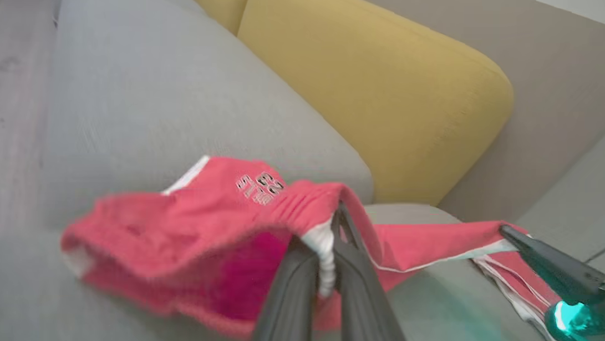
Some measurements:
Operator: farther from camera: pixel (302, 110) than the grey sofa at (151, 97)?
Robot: yes
